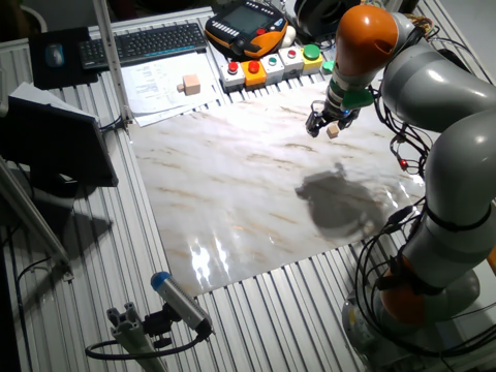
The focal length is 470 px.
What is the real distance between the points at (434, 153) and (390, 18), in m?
0.380
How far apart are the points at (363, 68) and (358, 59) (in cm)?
3.3
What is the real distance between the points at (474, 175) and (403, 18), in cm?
46.1
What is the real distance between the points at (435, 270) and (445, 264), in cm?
2.5
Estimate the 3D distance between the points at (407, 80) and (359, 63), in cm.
18.2
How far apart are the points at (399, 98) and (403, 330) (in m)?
0.488
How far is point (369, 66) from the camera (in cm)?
101.2
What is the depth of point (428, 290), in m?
0.913
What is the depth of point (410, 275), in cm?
92.7
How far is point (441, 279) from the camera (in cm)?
89.3
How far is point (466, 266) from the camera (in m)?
0.867
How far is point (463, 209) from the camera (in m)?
0.756
